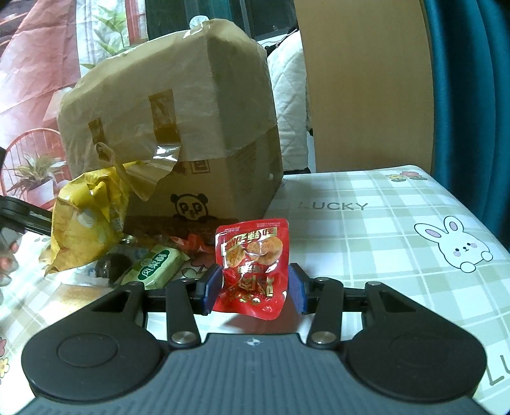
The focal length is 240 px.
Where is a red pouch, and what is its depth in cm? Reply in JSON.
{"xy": [251, 264], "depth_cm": 13.5}
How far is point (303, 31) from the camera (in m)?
0.453
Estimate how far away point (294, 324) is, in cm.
15.6
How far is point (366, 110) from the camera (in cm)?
46.1
